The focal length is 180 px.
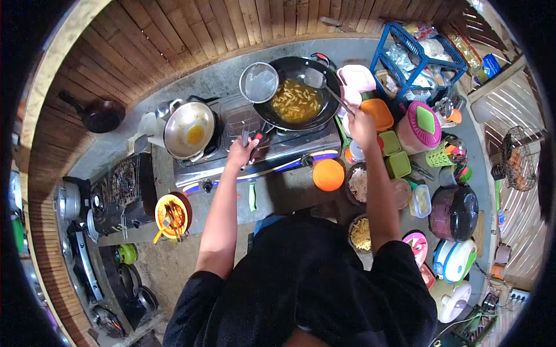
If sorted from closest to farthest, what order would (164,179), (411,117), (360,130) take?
(360,130) → (411,117) → (164,179)

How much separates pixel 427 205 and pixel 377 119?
487 mm

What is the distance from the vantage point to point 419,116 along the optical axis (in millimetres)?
538

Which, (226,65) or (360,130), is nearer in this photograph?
(360,130)

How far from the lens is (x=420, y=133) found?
0.544m

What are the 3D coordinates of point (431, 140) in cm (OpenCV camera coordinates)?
(63.7, -16.9, 53.4)

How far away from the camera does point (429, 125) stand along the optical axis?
1.741 feet

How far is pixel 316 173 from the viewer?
67.9 cm

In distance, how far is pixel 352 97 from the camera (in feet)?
2.153

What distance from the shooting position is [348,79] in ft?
2.264

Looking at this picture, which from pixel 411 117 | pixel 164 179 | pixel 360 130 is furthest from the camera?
pixel 164 179

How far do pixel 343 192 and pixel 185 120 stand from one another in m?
0.738

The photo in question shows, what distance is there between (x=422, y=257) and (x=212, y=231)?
980 mm

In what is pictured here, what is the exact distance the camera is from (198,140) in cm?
66.9

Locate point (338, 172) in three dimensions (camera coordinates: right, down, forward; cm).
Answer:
(22.6, -3.2, 66.7)

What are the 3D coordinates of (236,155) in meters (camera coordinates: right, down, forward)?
(-0.122, -0.068, 0.473)

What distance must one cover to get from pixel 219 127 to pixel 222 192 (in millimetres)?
374

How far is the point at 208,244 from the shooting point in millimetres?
342

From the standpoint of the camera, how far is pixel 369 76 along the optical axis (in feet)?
2.244

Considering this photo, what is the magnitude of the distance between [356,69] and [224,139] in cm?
70.5

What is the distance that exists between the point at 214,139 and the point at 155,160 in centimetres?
44.0

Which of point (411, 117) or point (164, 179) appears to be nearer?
point (411, 117)
